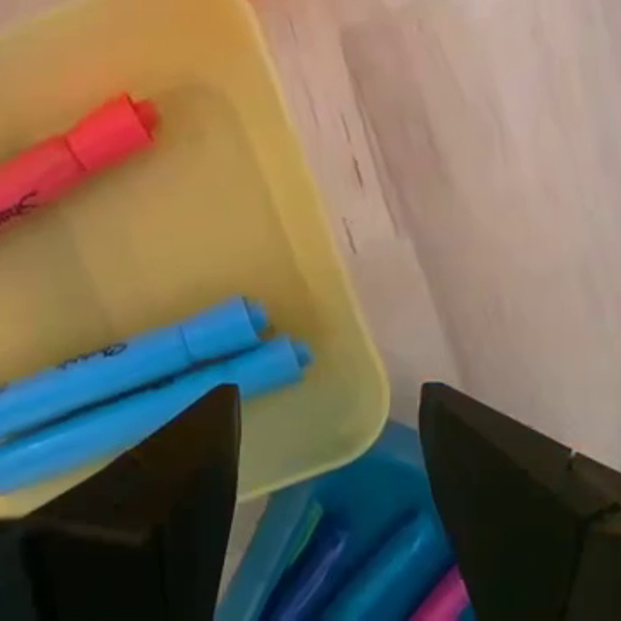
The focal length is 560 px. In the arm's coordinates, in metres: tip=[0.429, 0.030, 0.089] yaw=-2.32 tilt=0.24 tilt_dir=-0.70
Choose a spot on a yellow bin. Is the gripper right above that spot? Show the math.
Yellow bin: at (314, 259)
Where the gripper would land: (316, 340)
Error right in the picture ≈ -0.001 m
Error up in the picture ≈ 0.029 m
Picture right, in the arm's axes = (cos(yaw), sin(yaw)) = (cos(-2.32), sin(-2.32)) = (-0.681, -0.732)
Picture up, in the arm's axes = (-sin(yaw), cos(yaw)) = (0.732, -0.681)
Move = error right × picture right + error up × picture up = -0.001 × (-0.681, -0.732) + 0.029 × (0.732, -0.681) = (0.022, -0.019) m
Goal = tip + move = (0.429, 0.030) + (0.022, -0.019) = (0.451, 0.011) m
Length of the move = √(0.022² + (-0.019)²) = 0.029 m
Lined up (within 0.02 m)? 0.029 ≥ 0.02, so no
